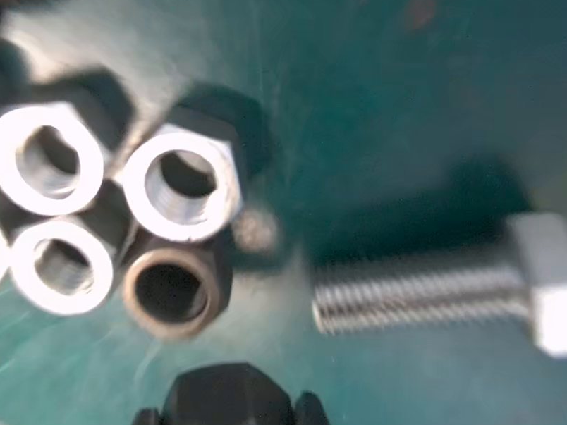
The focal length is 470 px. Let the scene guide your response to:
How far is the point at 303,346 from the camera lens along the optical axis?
0.416ft

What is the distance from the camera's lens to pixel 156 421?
0.286 ft

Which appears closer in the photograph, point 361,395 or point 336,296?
point 336,296

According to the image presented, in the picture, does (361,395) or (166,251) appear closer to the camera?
(166,251)

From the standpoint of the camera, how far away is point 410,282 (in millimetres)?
103

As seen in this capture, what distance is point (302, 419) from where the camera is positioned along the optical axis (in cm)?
9.1

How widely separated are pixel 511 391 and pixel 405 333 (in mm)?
31

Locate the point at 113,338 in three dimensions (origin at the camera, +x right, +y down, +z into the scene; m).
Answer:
(-0.047, 0.032, 0.125)

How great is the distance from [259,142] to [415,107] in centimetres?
3.2

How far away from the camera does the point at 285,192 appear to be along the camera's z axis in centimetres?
10.9

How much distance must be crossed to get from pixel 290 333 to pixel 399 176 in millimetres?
46

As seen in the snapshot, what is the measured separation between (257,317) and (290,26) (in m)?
0.067

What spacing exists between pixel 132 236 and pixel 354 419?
3.06 inches

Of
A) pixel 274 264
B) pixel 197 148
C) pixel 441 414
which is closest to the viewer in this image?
pixel 197 148

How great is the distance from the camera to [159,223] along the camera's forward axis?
3.79 inches

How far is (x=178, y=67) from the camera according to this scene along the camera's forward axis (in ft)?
0.314

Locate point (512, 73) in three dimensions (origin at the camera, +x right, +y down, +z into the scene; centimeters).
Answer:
(4.3, -2.5, 9.9)

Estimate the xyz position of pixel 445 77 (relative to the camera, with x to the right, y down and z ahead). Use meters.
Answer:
(0.031, -0.025, 0.099)

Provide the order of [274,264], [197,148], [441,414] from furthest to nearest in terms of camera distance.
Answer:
[441,414] > [274,264] > [197,148]

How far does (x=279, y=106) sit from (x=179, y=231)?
3.2 cm

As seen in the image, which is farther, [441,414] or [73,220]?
[441,414]

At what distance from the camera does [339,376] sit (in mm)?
131

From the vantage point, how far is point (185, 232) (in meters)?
0.097
